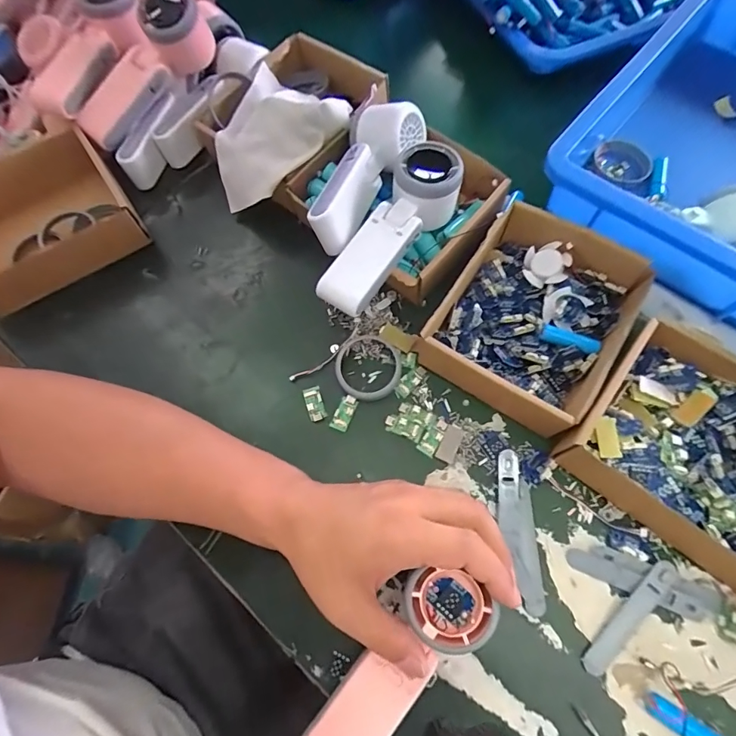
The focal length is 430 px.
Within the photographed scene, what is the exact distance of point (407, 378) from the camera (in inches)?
15.17

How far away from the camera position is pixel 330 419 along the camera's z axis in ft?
1.227

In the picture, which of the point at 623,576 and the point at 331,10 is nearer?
the point at 623,576

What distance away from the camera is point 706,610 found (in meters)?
0.308

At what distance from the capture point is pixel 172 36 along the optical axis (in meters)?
0.416

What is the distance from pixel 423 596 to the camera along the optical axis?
0.898 ft

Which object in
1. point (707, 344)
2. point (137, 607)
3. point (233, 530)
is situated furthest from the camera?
point (137, 607)

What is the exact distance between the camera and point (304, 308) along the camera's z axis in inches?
16.40

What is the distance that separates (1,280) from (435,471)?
416mm

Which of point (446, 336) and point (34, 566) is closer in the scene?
point (446, 336)

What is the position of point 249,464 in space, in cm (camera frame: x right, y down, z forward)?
(-8.6, 7.0, 30.9)

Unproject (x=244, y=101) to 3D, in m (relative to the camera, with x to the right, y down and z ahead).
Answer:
(-0.129, -0.278, 0.447)

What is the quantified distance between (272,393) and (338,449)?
7.9 centimetres

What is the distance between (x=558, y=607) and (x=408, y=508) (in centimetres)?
15.0

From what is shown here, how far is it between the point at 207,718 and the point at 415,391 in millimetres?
345

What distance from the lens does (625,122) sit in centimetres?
48.0

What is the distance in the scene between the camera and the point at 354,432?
1.221ft

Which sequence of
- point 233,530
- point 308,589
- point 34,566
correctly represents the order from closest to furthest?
point 308,589 < point 233,530 < point 34,566

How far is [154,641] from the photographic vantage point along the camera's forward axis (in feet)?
1.351

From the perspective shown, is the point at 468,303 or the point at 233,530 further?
the point at 468,303

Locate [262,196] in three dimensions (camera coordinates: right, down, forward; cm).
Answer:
(-10.1, -16.4, 41.0)

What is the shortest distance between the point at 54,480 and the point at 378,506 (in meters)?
0.237

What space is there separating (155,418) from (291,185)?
0.821 ft
